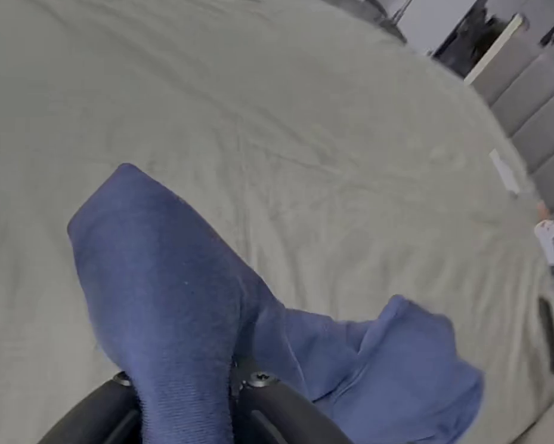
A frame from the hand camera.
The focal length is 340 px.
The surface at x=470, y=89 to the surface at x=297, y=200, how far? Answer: 125.5 cm.
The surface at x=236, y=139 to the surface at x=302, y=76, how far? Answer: 24.3 cm.
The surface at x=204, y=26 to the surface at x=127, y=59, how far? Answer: 19.2 cm.
